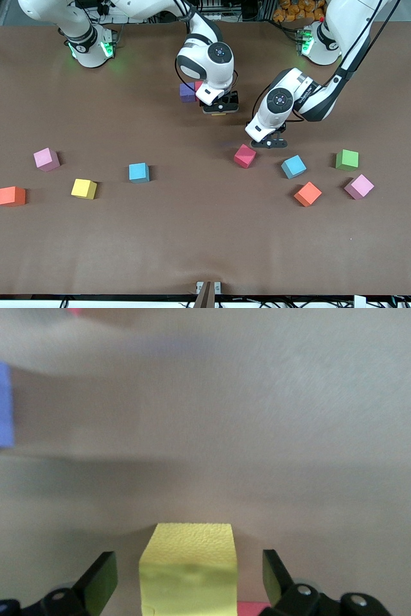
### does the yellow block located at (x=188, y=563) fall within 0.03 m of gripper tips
Yes

